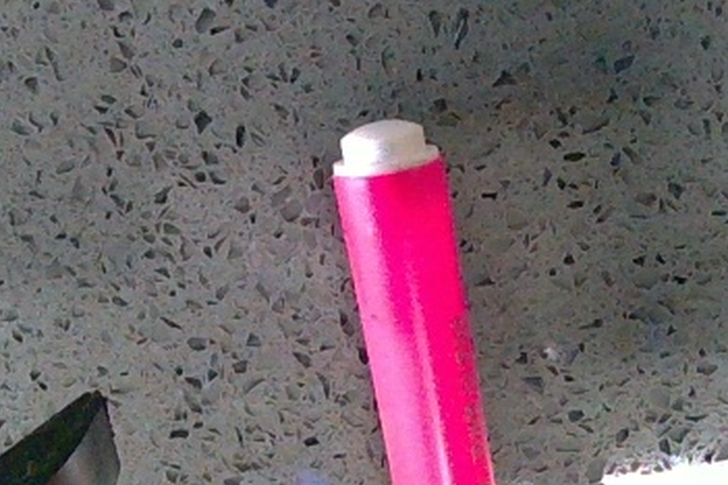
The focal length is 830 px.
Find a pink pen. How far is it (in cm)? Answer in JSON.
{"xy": [395, 200], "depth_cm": 11.2}
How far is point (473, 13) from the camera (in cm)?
11.6
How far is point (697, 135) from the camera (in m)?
0.12
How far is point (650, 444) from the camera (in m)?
0.13
